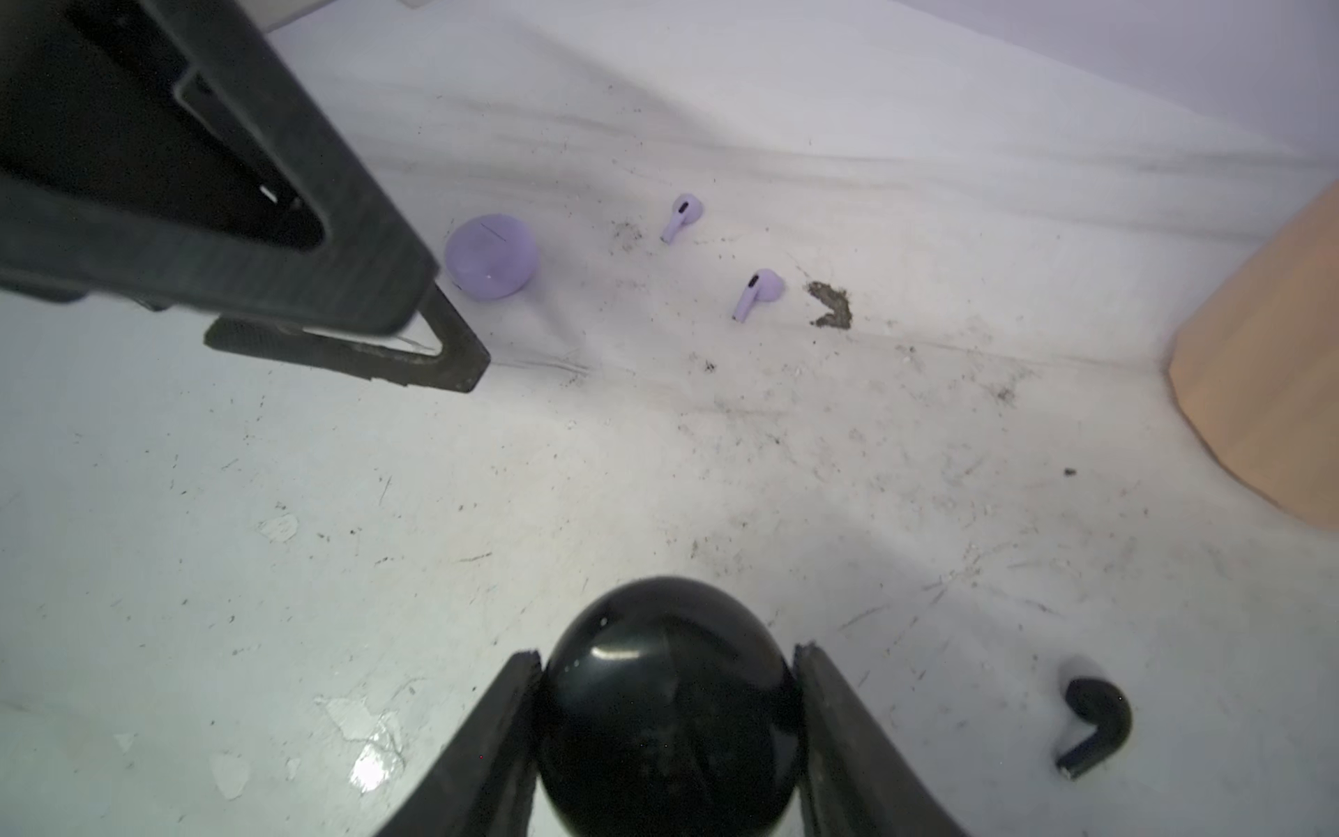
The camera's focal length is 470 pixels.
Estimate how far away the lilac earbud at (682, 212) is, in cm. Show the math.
Real span ≈ 2.8 cm
Edges: (662, 234), (697, 198)
Span in the image = √((697 − 662)² + (234 − 198)²) = 50 px
Depth = focal length × real span / span in the image = 470 × 2.8 / 50 = 26.3 cm
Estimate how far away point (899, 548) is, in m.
0.19
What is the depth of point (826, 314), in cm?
24.5
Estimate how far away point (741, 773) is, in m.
0.08
